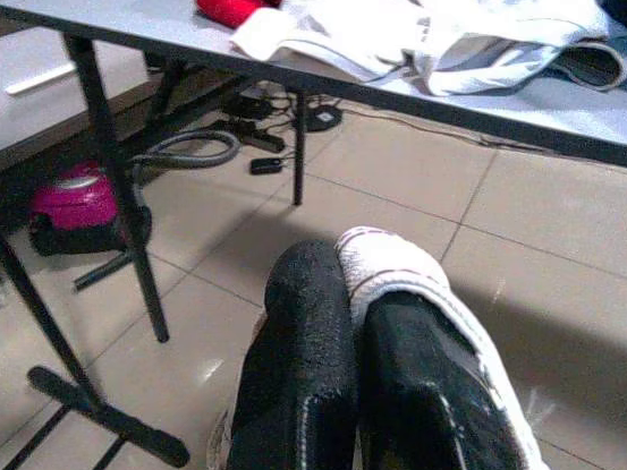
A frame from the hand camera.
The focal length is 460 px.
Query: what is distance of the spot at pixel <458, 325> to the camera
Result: 70 millimeters
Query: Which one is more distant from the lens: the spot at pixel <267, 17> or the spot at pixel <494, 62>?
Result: The spot at pixel <267, 17>
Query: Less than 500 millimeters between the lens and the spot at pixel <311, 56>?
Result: Yes
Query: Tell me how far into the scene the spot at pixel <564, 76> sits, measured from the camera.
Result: 379 millimeters
